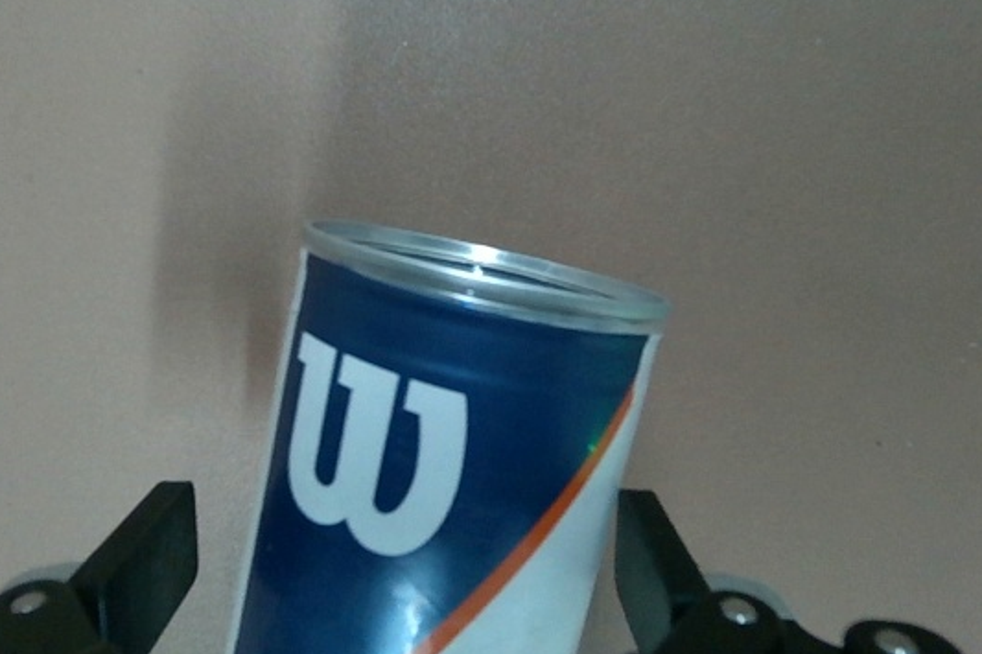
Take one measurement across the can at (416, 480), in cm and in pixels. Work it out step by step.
Actual span ≈ 6.3 cm
Endpoints: (271, 453), (608, 517)
Span in pixels = sqrt((608 - 271)^2 + (517 - 453)^2) = 343 px
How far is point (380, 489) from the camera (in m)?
0.118
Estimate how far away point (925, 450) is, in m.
0.194
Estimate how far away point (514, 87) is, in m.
0.182
